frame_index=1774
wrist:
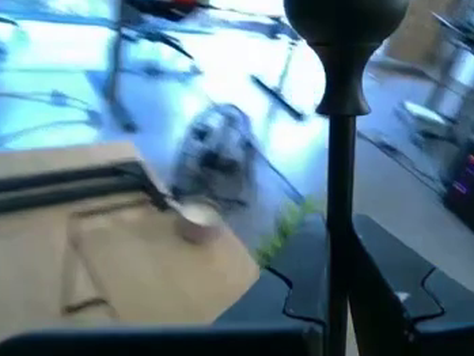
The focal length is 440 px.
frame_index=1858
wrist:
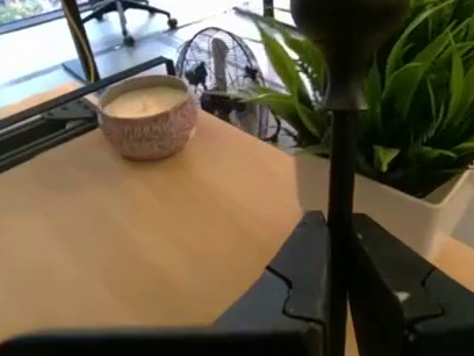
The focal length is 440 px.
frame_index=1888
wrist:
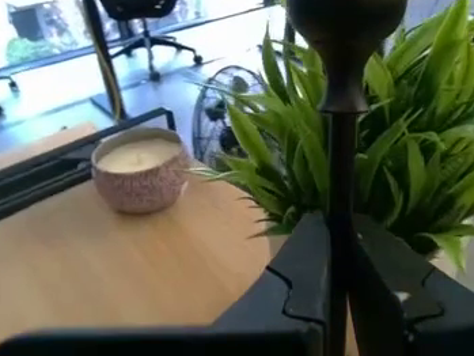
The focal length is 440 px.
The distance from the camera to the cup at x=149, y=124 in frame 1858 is 0.28 m.
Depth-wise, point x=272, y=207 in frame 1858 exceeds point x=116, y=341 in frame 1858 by 0.21 m.
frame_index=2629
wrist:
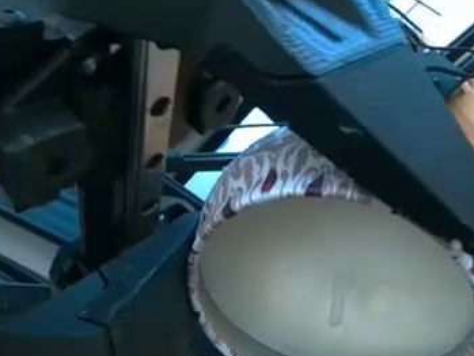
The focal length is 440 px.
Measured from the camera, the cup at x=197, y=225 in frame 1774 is 0.60 m away.
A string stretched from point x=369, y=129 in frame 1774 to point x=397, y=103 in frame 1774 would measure 0.90 m.
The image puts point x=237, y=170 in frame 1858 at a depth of 0.28 m.
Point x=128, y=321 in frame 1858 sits 0.21 m from the camera.
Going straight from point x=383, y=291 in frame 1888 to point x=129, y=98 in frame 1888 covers 3.07 m.
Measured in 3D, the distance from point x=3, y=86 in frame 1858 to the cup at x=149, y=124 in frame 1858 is 2.91 m.
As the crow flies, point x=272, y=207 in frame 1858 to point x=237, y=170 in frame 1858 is 0.04 m.
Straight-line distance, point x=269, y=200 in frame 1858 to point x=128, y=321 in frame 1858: 0.10 m.
